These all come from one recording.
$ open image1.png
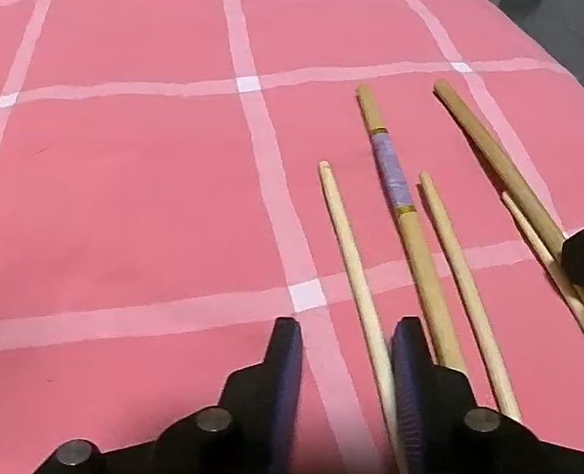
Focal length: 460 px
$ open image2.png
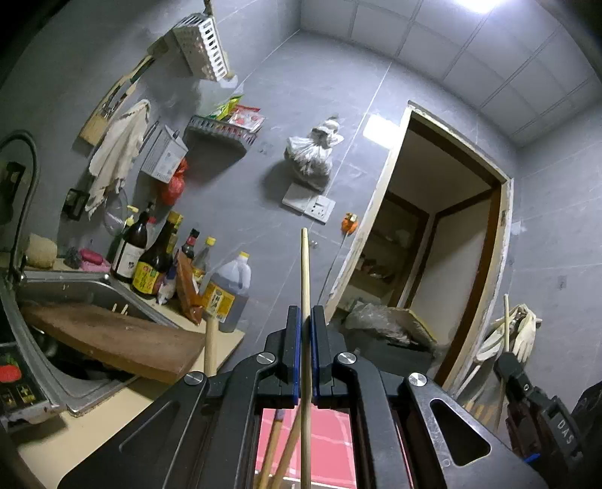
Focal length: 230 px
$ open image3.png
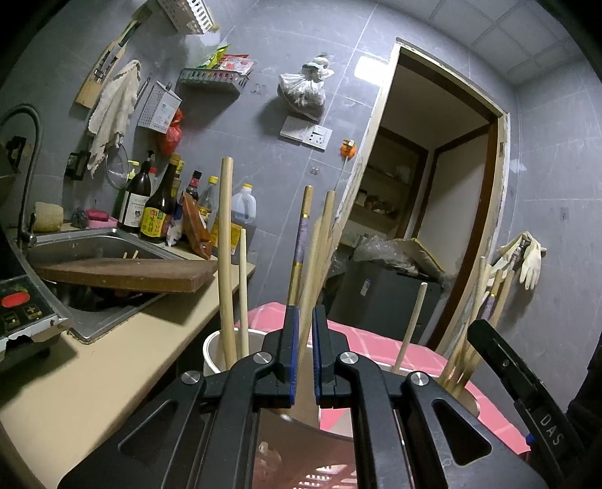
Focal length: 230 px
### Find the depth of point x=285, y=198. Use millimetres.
781

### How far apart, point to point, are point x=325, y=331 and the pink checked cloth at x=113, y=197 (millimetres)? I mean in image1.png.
82

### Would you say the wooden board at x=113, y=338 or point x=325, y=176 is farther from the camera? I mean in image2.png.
point x=325, y=176

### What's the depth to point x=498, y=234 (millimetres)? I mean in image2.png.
874

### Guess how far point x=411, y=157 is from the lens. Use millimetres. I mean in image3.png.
2006

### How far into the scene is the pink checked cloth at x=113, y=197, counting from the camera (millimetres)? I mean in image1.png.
147

